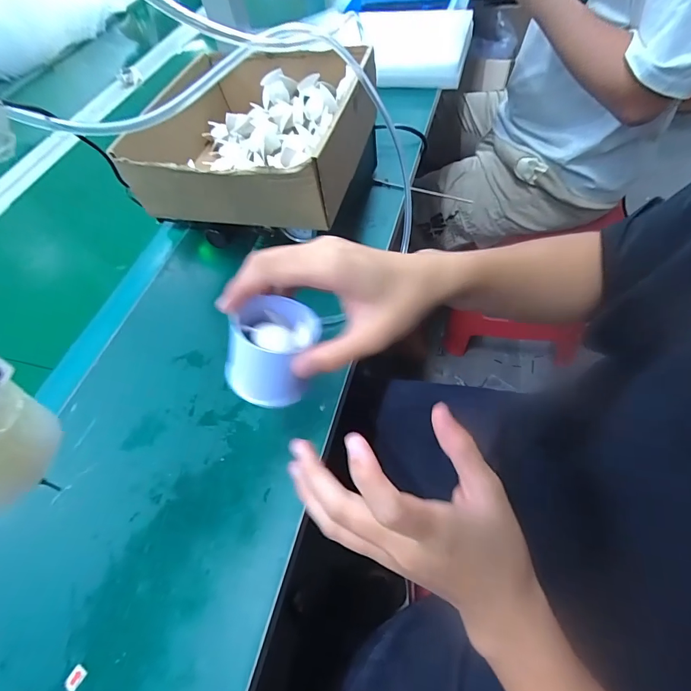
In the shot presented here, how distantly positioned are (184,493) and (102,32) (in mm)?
1182

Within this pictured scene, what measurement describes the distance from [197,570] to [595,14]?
0.746 m

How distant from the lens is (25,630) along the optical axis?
0.866 feet

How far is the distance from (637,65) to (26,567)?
770 millimetres

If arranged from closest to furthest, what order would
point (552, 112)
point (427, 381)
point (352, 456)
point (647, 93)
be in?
point (352, 456) → point (427, 381) → point (647, 93) → point (552, 112)

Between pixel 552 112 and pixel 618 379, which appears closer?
pixel 618 379

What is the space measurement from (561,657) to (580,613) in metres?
0.053

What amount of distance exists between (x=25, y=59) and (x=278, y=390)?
3.523ft

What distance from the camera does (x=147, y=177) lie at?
1.104 feet

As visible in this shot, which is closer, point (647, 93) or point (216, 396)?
point (216, 396)

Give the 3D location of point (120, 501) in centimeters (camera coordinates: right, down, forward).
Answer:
(-17.4, 12.1, 30.4)

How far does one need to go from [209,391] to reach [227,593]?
0.516ft

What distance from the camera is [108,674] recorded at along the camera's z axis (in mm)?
246

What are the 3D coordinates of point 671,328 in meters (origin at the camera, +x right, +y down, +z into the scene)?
(0.182, -0.009, 0.219)

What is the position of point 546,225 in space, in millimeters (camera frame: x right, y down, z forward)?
(376, -224, 731)

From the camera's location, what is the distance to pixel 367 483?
179mm

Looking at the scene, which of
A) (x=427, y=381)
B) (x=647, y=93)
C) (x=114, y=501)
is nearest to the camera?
(x=114, y=501)

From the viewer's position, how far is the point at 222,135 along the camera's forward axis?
0.446 meters

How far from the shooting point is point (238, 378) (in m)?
0.263

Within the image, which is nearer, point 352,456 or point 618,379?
point 352,456

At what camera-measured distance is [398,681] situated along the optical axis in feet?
1.370

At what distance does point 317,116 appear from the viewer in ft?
1.357

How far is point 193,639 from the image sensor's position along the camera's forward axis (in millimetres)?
253
